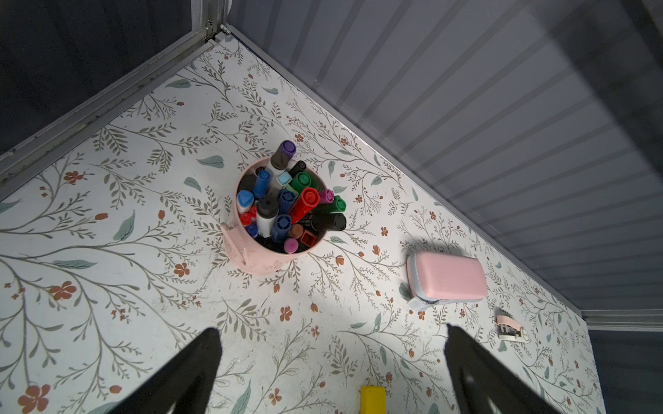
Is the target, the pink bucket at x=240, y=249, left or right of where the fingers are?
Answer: left
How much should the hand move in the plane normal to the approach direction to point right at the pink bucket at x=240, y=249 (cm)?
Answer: left 7.7 cm / down 3.1 cm
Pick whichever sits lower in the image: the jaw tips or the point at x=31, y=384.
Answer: the point at x=31, y=384
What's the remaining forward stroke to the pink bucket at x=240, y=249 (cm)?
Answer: roughly 9.8 cm
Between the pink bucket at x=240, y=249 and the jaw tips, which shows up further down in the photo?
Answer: the jaw tips
